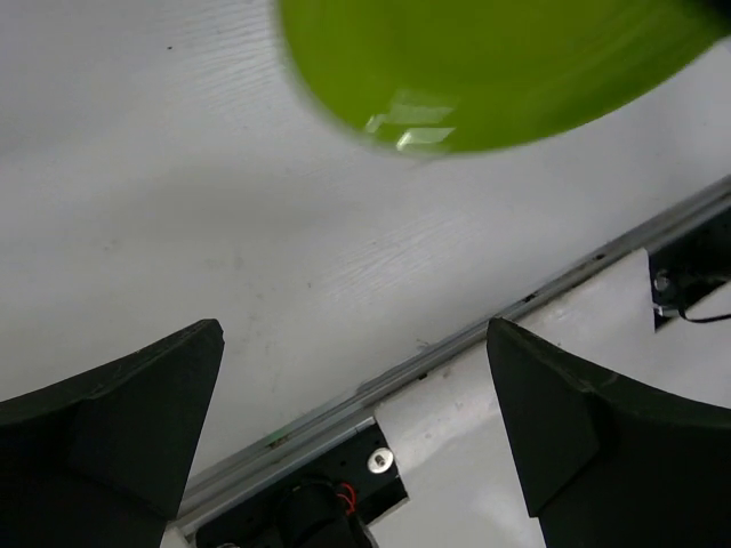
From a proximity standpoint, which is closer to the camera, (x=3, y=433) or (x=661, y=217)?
(x=3, y=433)

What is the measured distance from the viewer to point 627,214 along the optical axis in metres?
0.542

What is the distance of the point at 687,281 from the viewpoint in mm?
604

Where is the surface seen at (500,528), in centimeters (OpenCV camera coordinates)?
(17.0, 31.8, 57.0)

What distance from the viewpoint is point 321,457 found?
439 millimetres

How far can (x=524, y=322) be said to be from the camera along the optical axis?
50.7cm

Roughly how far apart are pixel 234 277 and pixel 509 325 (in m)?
0.281

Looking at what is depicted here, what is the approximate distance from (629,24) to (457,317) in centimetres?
35.0

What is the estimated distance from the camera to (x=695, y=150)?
56.7cm

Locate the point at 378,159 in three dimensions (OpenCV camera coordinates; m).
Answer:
(0.009, -0.107, 0.396)

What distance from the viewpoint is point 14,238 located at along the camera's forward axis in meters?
0.302

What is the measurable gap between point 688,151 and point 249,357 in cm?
58.6

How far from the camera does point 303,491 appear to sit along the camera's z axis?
41.7cm

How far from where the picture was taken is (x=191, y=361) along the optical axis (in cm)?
12.6

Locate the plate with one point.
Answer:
(491, 69)

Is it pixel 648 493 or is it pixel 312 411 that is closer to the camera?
pixel 648 493

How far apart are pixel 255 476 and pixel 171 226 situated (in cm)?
24.2

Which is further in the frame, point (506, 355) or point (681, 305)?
point (681, 305)
